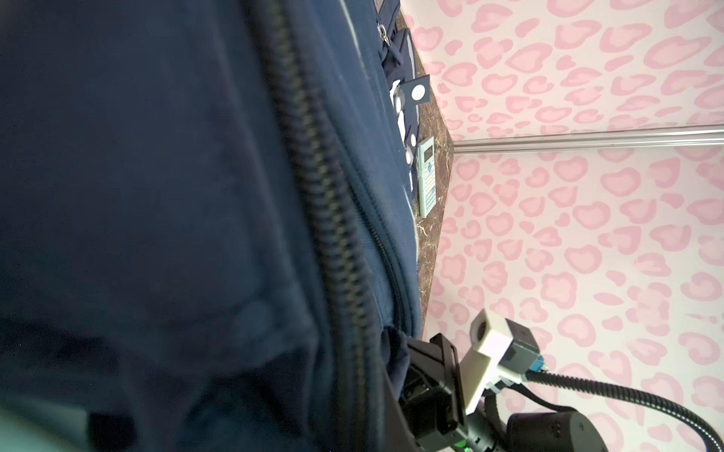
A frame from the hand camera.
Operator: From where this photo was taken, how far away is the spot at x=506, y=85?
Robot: Depth: 588 mm.
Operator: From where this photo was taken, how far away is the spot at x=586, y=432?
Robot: Depth: 226 mm.
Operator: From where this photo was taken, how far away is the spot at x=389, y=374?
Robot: Depth: 133 mm.
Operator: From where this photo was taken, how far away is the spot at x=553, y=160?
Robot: Depth: 743 mm.
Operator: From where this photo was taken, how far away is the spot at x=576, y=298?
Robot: Depth: 656 mm.
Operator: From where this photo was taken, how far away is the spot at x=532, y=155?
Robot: Depth: 773 mm.
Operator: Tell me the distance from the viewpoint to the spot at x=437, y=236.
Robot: Approximately 769 mm.
